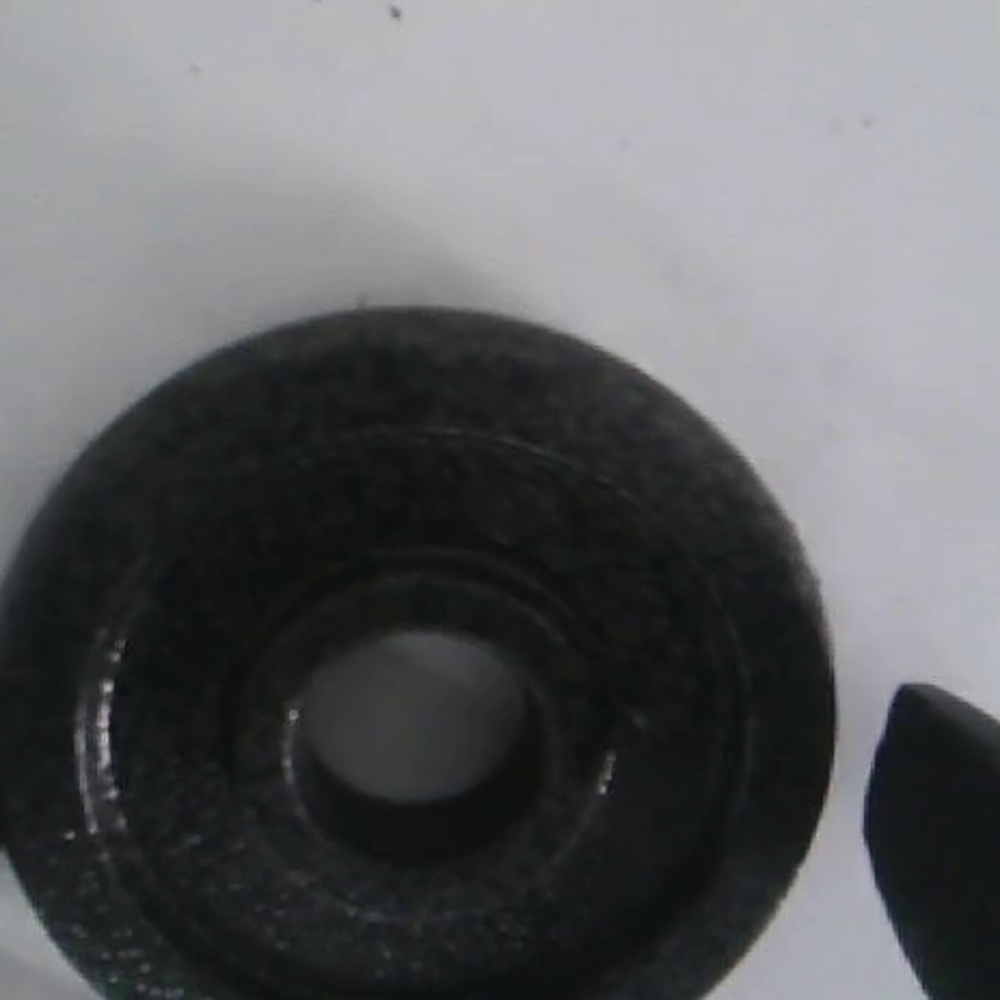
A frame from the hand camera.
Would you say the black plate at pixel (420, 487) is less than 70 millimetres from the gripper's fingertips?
Yep.

